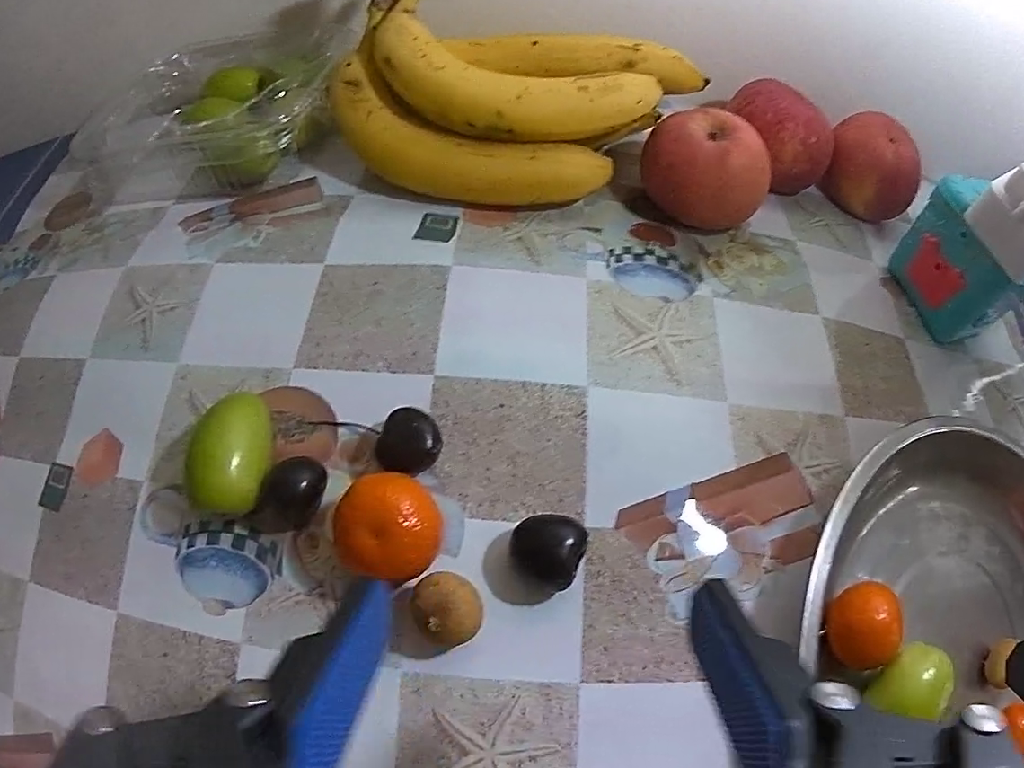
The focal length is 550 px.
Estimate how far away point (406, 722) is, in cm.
18.0
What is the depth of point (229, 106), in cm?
28.1
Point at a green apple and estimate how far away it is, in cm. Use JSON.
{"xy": [237, 83], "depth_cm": 29.2}
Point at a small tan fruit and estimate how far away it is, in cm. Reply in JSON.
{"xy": [446, 610], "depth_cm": 17.8}
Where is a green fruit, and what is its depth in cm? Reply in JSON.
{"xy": [233, 439], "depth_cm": 18.9}
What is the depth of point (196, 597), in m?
0.190
